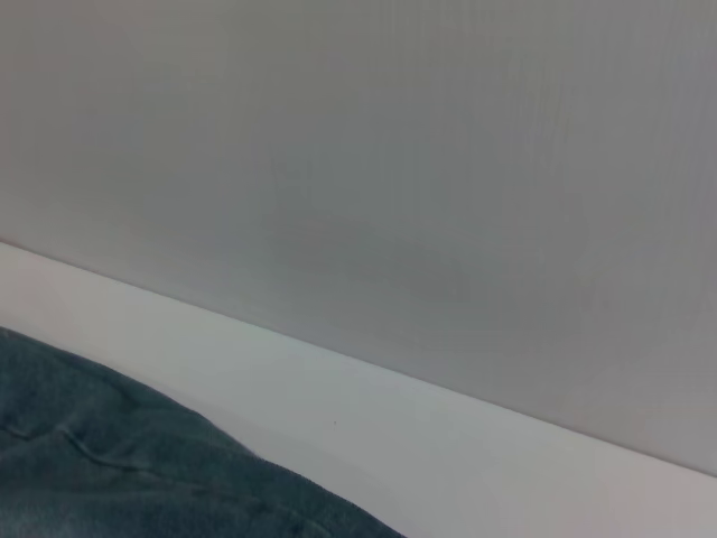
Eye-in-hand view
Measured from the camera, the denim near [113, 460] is 321 millimeters away.
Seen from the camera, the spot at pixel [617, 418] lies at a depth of 330 millimeters.
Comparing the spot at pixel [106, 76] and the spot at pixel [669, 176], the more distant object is the spot at pixel [106, 76].
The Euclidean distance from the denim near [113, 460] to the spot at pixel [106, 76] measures 191 millimeters.
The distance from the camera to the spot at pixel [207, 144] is 346 millimeters.
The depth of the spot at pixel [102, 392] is 361 millimeters.
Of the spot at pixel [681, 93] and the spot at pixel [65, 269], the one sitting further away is the spot at pixel [65, 269].
